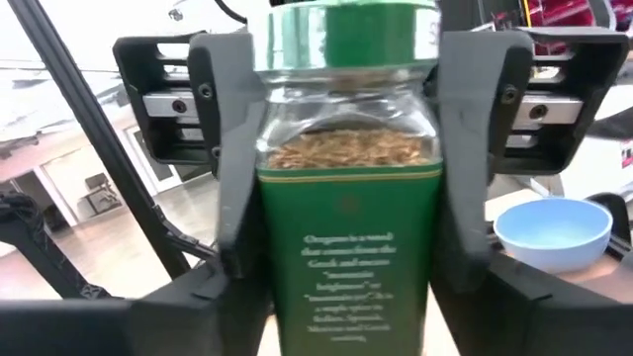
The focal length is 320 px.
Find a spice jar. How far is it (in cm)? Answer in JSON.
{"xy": [348, 147], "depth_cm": 6.8}
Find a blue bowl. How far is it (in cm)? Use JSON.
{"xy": [552, 230], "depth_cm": 52.2}
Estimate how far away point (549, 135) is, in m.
0.13
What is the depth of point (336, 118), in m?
0.07
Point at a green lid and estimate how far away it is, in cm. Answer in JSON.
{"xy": [326, 34], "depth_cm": 6.0}
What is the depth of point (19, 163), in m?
4.10
